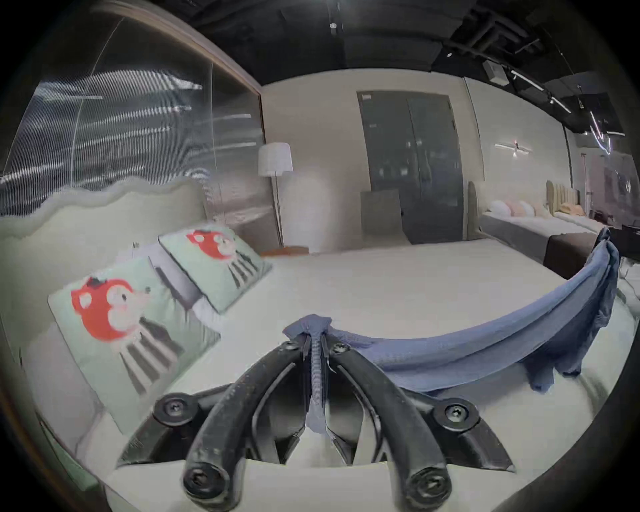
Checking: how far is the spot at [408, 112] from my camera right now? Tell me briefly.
6.4 feet, roughly.
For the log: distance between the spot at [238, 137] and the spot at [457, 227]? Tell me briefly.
~10.5 feet
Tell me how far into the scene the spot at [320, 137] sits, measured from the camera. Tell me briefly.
That's 7.4 feet.
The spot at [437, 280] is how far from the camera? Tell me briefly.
2.1 feet.
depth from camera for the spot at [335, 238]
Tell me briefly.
Approximately 8.7 feet.
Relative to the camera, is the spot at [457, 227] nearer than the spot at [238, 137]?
nope
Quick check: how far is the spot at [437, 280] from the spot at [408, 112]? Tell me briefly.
That's roughly 8.5 feet.
